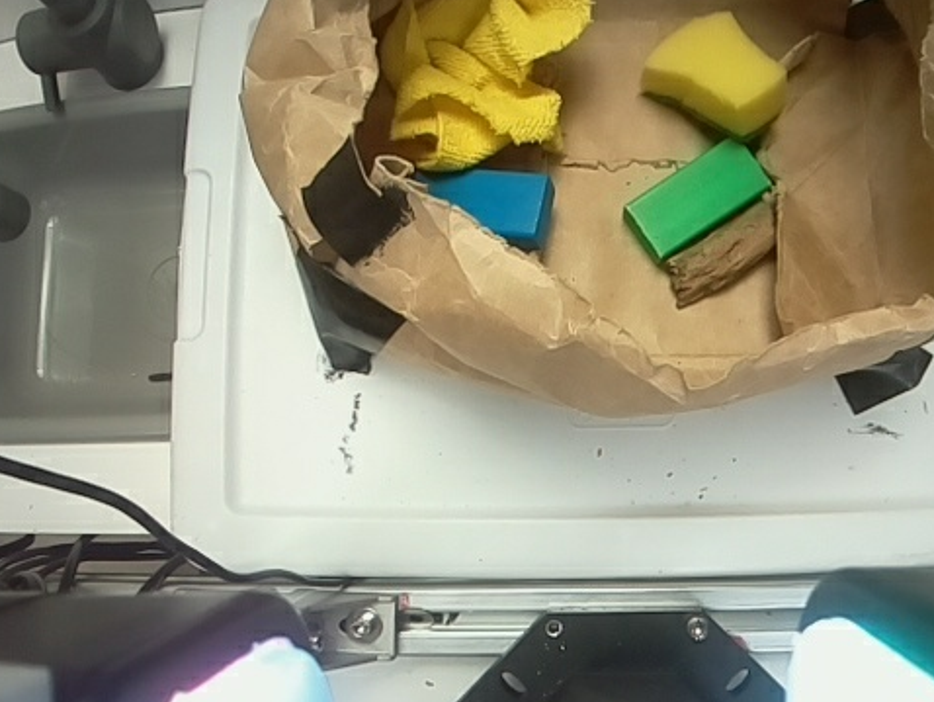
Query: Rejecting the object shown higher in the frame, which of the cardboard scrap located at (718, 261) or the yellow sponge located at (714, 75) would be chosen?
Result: the cardboard scrap
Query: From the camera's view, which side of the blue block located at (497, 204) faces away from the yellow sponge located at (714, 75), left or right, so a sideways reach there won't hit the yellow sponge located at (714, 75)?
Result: left
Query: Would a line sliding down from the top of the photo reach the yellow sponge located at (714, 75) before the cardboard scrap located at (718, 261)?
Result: yes
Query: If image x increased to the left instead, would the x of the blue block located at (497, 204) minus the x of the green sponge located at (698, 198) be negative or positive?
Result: positive
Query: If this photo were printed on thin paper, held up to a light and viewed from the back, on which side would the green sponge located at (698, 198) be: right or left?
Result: left
